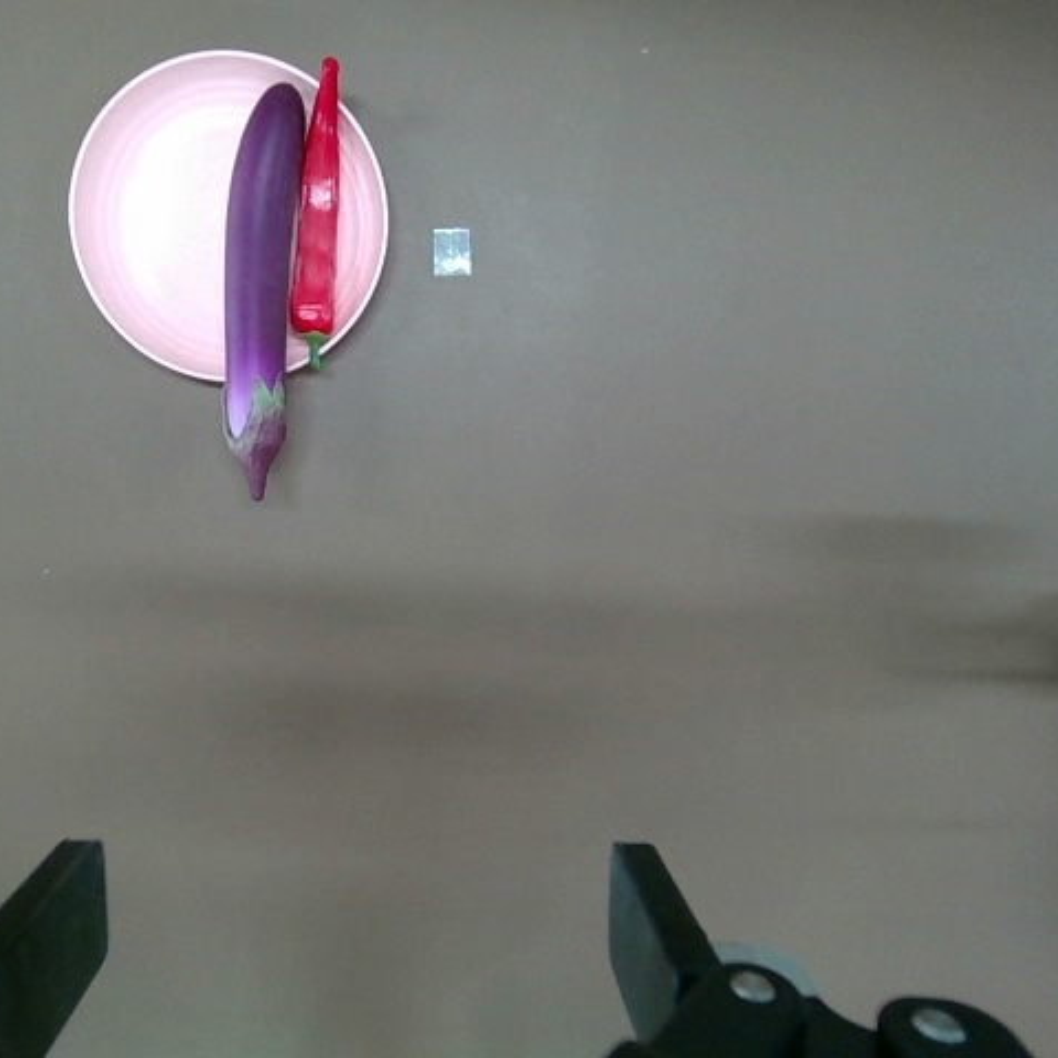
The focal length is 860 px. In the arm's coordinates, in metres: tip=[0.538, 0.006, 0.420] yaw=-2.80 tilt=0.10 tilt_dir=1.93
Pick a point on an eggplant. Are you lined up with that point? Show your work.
Eggplant: pixel (263, 199)
Spot straight below the gripper: (398, 514)
Gap right in the image ≈ -0.074 m
Gap up in the image ≈ 0.195 m
Image right, in the arm's axes = (cos(yaw), sin(yaw)) = (cos(-2.80), sin(-2.80)) = (-0.942, -0.335)
Image up, in the arm's axes = (-sin(yaw), cos(yaw)) = (0.335, -0.942)
Move = gap right × image right + gap up × image up = -0.074 × (-0.942, -0.335) + 0.195 × (0.335, -0.942) = (0.135, -0.159) m
Goal = tip + move = (0.538, 0.006) + (0.135, -0.159) = (0.673, -0.153) m
Length of the move = √(0.135² + (-0.159)²) = 0.209 m
Lined up (within 0.02 m)? 0.209 ≥ 0.02, so no
